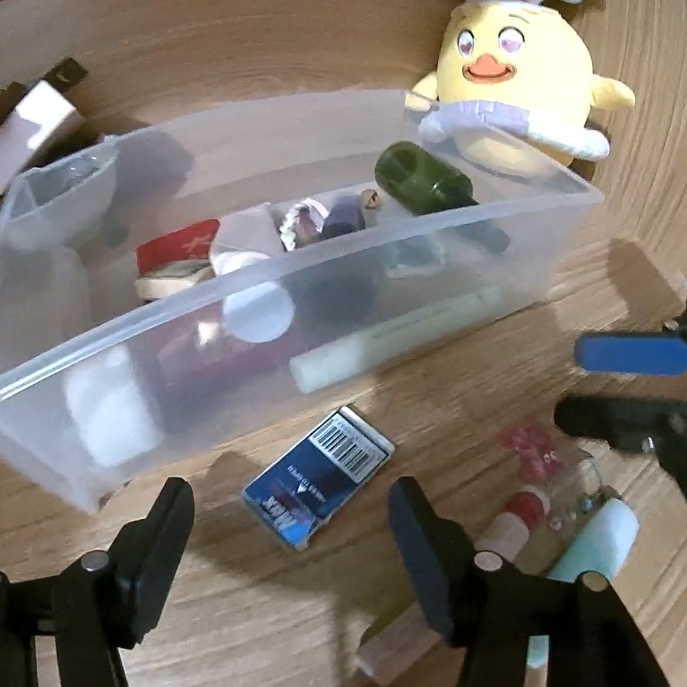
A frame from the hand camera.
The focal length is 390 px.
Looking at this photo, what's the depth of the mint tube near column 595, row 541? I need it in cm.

9.7 cm

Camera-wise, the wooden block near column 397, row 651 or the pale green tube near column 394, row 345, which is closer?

the wooden block

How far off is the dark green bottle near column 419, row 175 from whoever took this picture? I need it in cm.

19.4 cm

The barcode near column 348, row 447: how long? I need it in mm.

26 mm

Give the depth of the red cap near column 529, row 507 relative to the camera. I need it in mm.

114 mm

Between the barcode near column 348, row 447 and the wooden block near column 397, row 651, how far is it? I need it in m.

0.072 m

